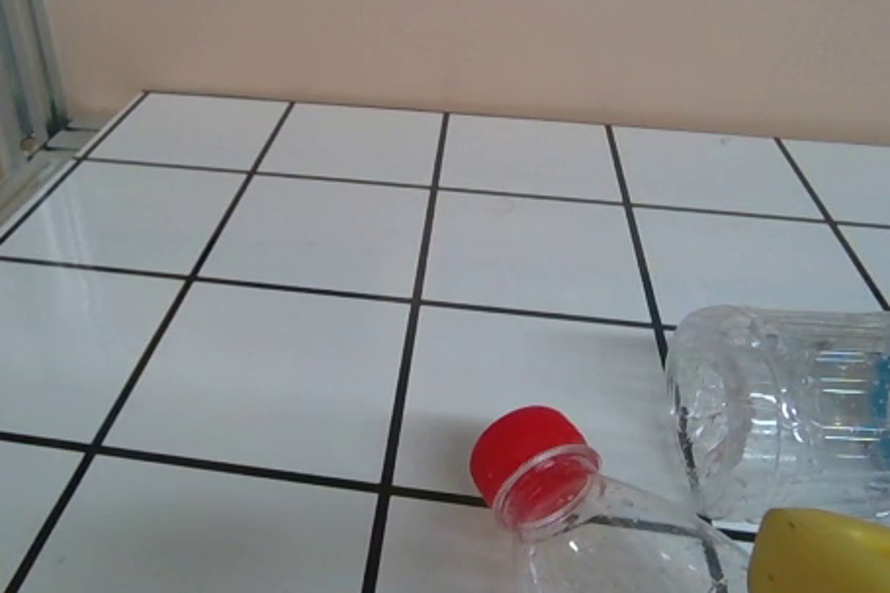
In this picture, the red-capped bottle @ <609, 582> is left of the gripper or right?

right

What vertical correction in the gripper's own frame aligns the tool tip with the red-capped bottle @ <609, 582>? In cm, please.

down: 11 cm

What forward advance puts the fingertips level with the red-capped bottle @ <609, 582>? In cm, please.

9 cm

